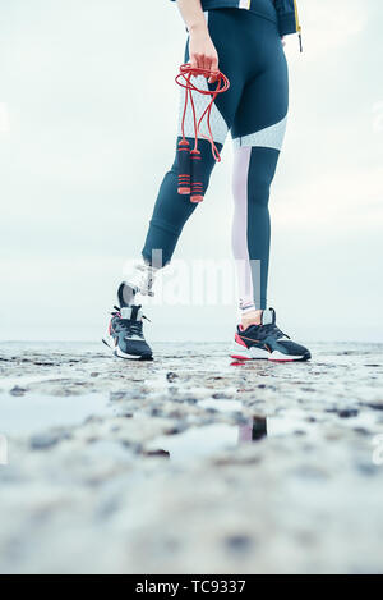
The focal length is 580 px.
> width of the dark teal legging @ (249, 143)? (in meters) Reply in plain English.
The dark teal legging @ (249, 143) is roughly 0.306 meters across.
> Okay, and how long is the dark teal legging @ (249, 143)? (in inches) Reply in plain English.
The longest measurement of the dark teal legging @ (249, 143) is around 35.0 inches.
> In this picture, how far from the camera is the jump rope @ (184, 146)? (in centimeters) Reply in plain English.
The z-distance from the camera to the jump rope @ (184, 146) is 161.2 centimeters.
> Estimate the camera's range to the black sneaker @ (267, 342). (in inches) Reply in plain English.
Seen from the camera, the black sneaker @ (267, 342) lies at a depth of 66.7 inches.
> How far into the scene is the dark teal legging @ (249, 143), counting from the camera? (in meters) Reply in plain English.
The dark teal legging @ (249, 143) appears at a camera distance of 1.799 meters.
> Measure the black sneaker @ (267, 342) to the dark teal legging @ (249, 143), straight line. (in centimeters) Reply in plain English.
The actual distance between the black sneaker @ (267, 342) and the dark teal legging @ (249, 143) is close to 62.0 centimeters.
